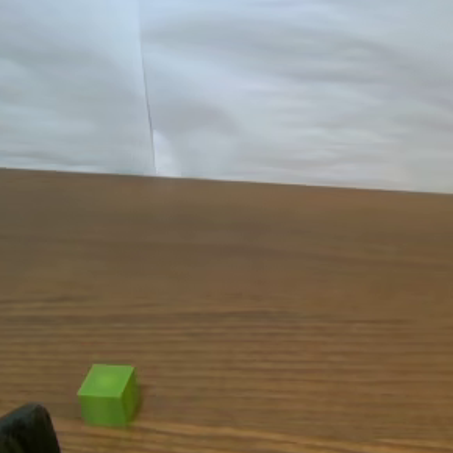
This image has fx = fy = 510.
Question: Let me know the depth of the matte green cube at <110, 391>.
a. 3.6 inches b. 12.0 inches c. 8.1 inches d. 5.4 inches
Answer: b

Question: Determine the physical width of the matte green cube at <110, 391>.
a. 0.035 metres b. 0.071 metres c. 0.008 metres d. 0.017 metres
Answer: a

